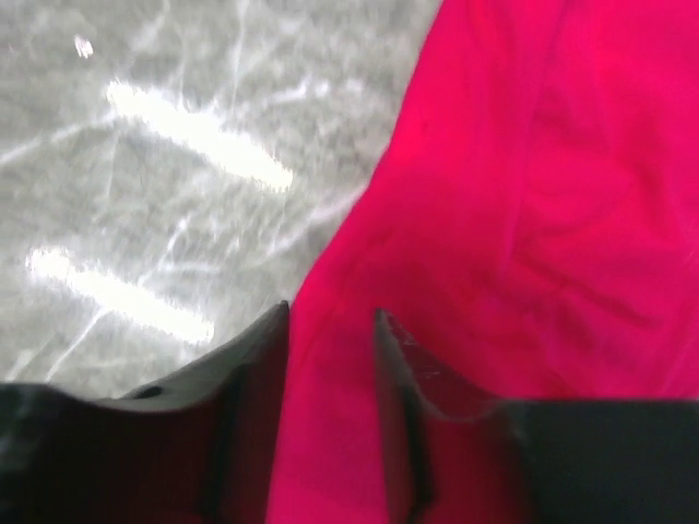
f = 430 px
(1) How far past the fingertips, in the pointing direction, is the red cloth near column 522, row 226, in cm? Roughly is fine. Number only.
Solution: 6
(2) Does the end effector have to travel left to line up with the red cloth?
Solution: no
